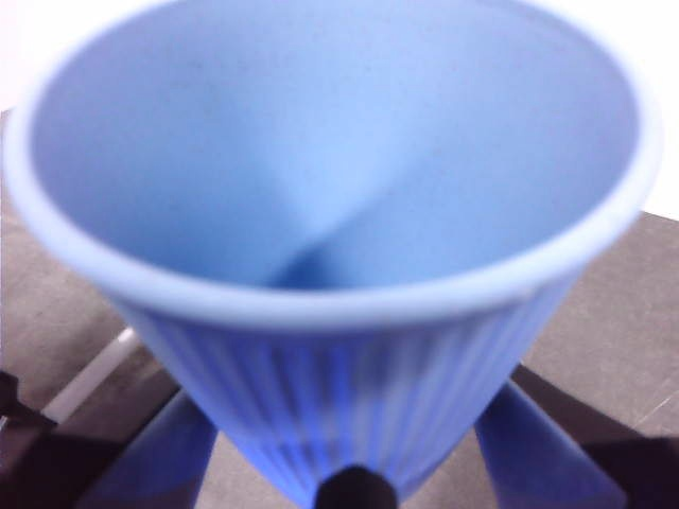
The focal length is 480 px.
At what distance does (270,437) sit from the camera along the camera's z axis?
71 millimetres

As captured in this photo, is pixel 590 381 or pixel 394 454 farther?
pixel 590 381

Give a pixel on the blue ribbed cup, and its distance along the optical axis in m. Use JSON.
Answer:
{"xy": [340, 212], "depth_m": 0.115}

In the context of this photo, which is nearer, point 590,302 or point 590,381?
point 590,381

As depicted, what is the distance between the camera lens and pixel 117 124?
0.251ft

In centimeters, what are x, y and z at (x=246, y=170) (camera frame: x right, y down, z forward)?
(-2.2, -1.8, 10.2)

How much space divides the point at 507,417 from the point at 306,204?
0.064m

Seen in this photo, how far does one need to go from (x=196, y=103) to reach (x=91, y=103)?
2.0cm

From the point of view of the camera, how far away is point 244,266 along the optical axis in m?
0.114

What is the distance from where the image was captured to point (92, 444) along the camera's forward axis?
0.068 meters

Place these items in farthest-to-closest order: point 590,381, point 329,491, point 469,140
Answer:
point 590,381 → point 469,140 → point 329,491

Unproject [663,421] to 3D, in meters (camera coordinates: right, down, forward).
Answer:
(0.295, 0.158, 0.448)

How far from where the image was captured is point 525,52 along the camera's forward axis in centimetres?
7.9

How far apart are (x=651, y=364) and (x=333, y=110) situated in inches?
20.96

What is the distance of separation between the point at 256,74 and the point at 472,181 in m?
0.047

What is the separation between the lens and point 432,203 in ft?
0.343

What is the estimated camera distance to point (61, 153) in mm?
65

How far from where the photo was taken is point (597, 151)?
66 mm
